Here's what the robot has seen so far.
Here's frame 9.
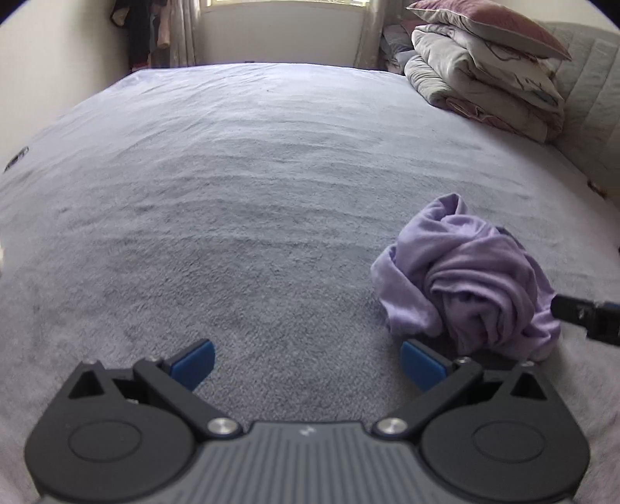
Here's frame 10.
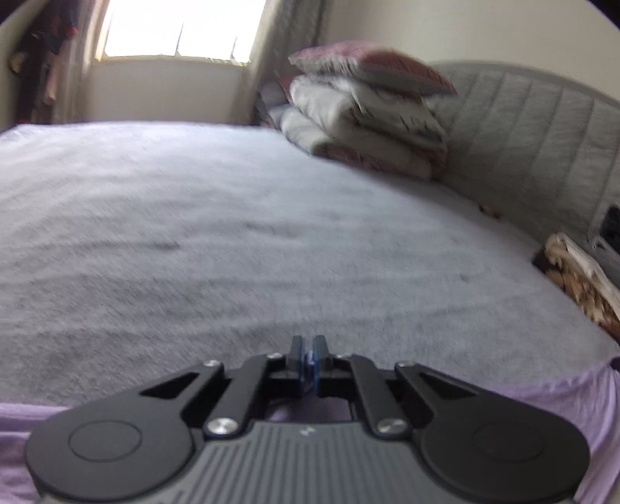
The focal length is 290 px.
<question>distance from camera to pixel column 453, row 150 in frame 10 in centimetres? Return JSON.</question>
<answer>{"estimate_cm": 101.0}</answer>
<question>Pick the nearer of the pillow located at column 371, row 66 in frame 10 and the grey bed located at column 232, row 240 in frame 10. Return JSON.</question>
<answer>{"estimate": "grey bed"}</answer>
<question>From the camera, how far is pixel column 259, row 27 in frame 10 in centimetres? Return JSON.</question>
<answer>{"estimate_cm": 173.7}</answer>
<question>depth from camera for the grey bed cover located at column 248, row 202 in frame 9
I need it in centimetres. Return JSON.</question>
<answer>{"estimate_cm": 30.9}</answer>
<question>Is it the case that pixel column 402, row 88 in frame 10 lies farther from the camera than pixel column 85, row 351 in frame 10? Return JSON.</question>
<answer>{"estimate": true}</answer>
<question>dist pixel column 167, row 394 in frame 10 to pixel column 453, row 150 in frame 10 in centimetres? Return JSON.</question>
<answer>{"estimate_cm": 126.0}</answer>
